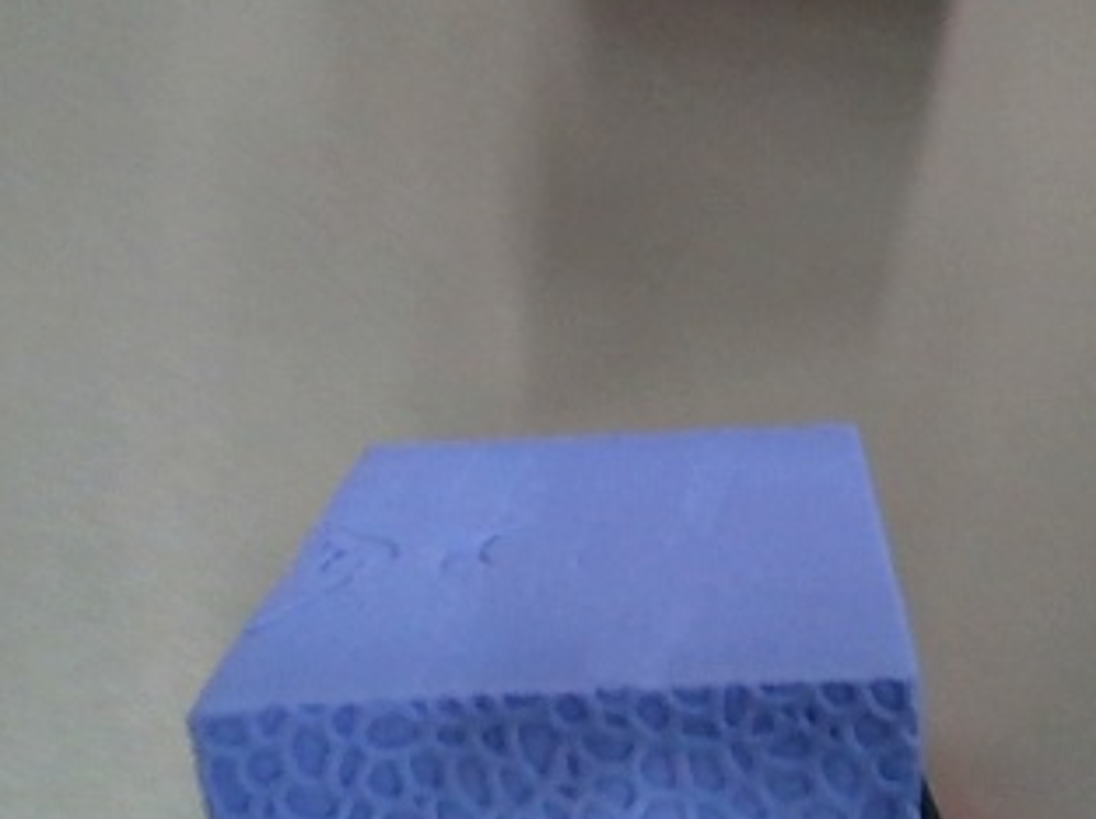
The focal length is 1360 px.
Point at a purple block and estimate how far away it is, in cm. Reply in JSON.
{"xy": [562, 768], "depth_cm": 10.9}
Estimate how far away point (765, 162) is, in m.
0.235
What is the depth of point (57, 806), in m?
0.245
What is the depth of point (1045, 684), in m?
0.277
